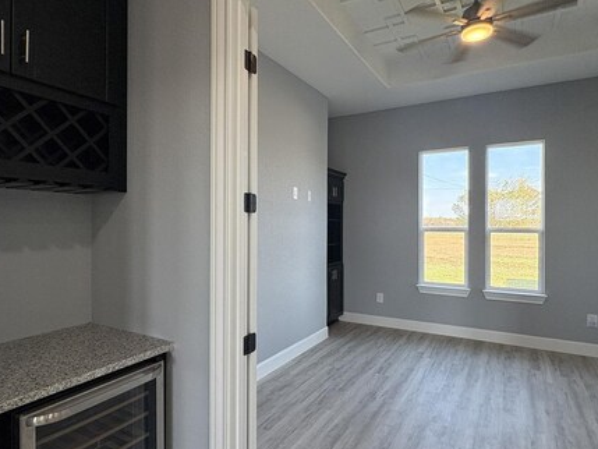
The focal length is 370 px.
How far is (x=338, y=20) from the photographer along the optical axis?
286 cm

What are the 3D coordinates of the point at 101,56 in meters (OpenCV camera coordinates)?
(-0.89, -0.75, 1.63)

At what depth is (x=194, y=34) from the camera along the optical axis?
1.54 m

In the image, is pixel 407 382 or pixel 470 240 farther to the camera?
pixel 470 240

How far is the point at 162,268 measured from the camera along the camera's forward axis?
163cm

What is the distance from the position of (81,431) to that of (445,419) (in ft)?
7.65

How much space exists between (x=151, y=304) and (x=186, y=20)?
49.7 inches

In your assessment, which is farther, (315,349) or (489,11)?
(315,349)

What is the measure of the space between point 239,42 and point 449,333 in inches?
166

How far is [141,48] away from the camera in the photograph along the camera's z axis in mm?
1702

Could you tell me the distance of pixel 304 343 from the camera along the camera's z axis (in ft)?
12.9

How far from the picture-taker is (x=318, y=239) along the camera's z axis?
13.9ft

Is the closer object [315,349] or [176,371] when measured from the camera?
[176,371]

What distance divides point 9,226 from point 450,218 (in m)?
4.33

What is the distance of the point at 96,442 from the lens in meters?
1.36

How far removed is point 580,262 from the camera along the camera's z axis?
389 cm

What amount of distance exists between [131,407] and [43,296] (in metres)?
0.73

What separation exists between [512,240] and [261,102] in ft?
10.6

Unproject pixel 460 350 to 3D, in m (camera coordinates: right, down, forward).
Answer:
(1.75, 1.37, 3.99)

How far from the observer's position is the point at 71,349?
1.53 meters

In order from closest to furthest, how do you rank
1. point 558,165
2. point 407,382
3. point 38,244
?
point 38,244 → point 407,382 → point 558,165

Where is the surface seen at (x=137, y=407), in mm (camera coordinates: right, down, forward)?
(-657, 744, 1482)

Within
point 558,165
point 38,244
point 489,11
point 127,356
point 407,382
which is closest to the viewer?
point 127,356
